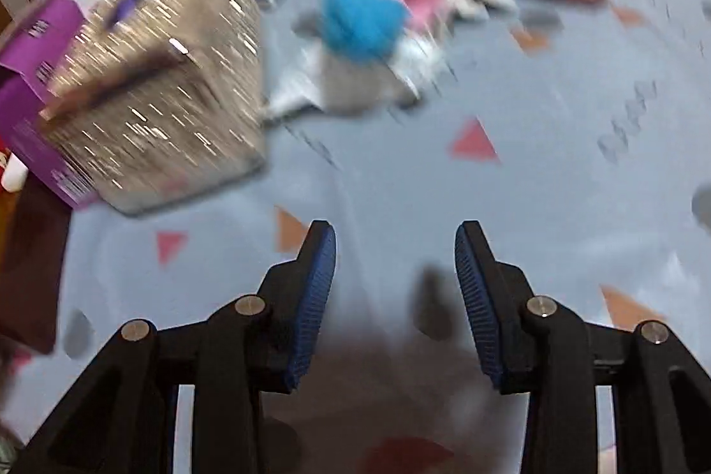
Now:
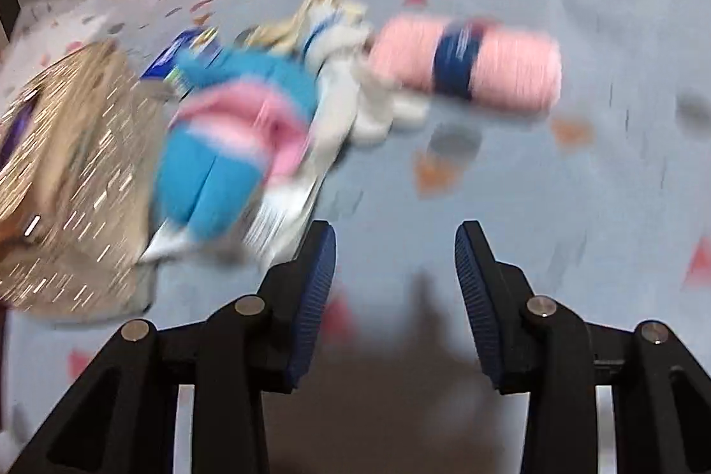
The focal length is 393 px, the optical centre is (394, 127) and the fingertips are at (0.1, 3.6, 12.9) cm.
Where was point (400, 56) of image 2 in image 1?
out of view
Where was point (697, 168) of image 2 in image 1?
out of view
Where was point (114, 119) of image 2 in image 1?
out of view
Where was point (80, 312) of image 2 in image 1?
[188, 176]
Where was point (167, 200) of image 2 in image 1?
[332, 23]
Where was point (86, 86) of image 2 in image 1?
out of view
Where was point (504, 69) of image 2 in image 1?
out of view
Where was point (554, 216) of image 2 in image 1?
[629, 66]
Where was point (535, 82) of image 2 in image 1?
out of view
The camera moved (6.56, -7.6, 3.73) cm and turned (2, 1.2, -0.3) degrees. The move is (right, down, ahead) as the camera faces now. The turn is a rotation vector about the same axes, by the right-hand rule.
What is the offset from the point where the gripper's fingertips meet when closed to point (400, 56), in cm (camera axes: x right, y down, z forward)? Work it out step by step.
Same point in image 1: out of view, so can't triangulate
Depth ≈ 25.2 cm
Right of the camera = (x - centre x) × depth / focal length = (400 - 394) × 25.2 / 393 = 0.4 cm
Down from the camera = (y - centre y) × depth / focal length = (56 - 127) × 25.2 / 393 = -4.6 cm
From the fingertips = (right, down, depth) - fingertips = (0.4, -4.6, 25.2) - (0.1, 3.6, 12.9) = (0.3, -8.2, 12.3) cm
Between the fingers? no
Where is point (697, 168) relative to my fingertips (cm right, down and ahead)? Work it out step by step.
Same point in image 1: out of view, so can't triangulate
Depth ≈ 18.2 cm
Right of the camera ≈ 18.1 cm
Down from the camera ≈ 2.4 cm
From the fingertips = (right, down, depth) - fingertips = (18.1, 2.4, 18.2) - (0.1, 3.6, 12.9) = (18.0, -1.2, 5.3) cm
Between the fingers? no
